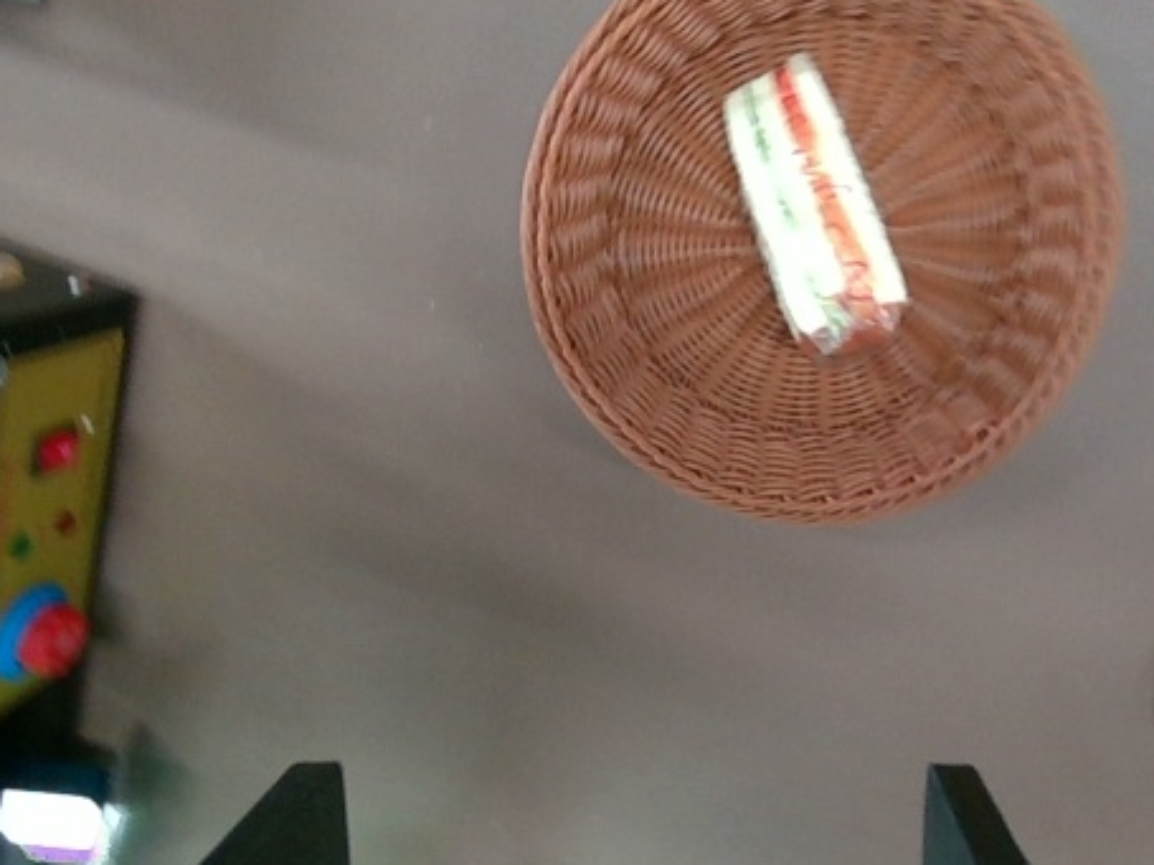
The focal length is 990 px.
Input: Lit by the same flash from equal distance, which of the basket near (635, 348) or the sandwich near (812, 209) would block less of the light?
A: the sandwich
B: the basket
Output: A: the sandwich
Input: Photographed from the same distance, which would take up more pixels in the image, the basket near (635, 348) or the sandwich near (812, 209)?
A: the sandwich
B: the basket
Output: B: the basket
